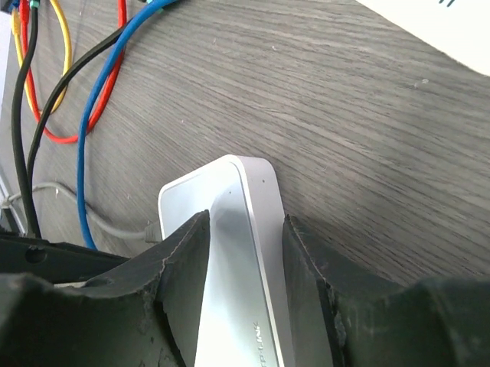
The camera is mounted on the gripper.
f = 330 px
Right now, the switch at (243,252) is 1.4cm from the gripper tips.
